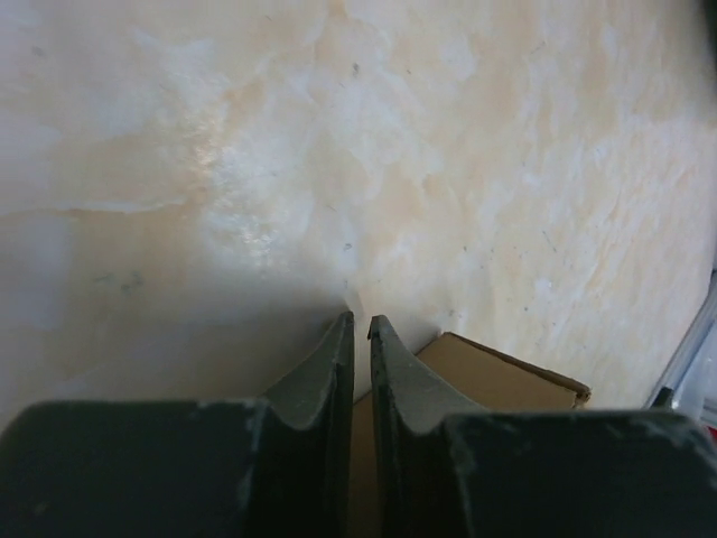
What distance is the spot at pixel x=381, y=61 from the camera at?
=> 0.134 m
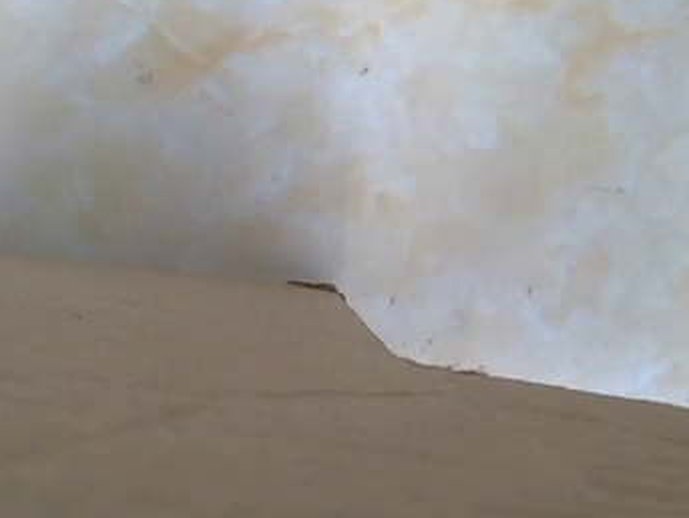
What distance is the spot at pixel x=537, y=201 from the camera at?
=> 0.309 m
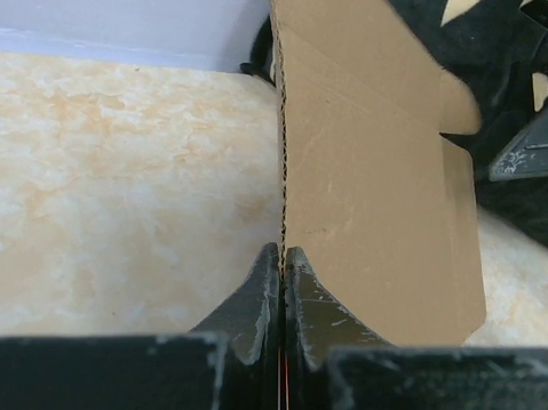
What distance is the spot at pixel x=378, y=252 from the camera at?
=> 0.248 m
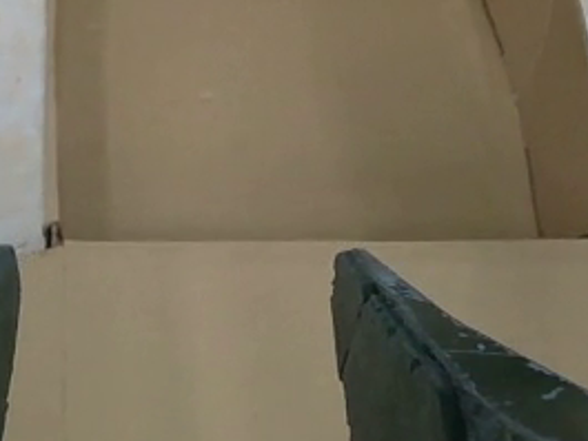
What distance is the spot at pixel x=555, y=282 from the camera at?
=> 0.394 m
